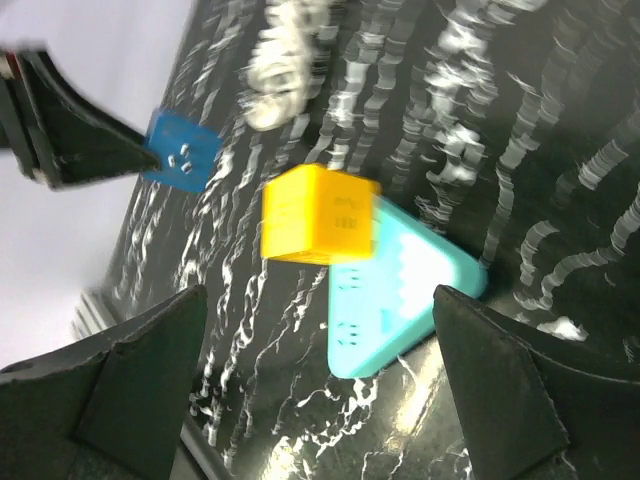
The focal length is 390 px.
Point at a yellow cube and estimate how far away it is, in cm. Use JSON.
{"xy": [316, 207], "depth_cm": 25.6}
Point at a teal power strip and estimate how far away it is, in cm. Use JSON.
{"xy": [381, 295], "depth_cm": 27.4}
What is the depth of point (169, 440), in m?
0.112
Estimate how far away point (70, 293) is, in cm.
72.3
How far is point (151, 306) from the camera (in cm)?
56.7
